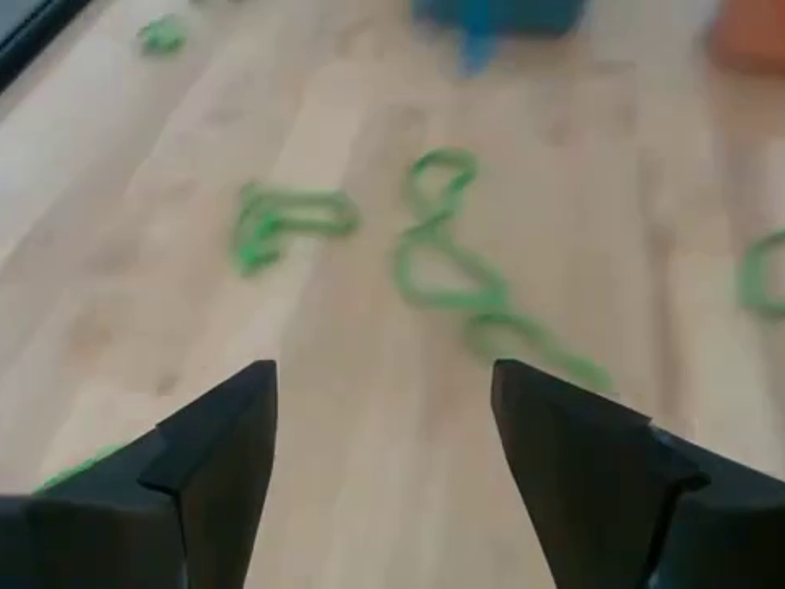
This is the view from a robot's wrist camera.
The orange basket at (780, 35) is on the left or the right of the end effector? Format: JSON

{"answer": "right"}

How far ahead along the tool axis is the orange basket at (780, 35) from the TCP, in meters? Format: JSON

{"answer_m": 0.302}

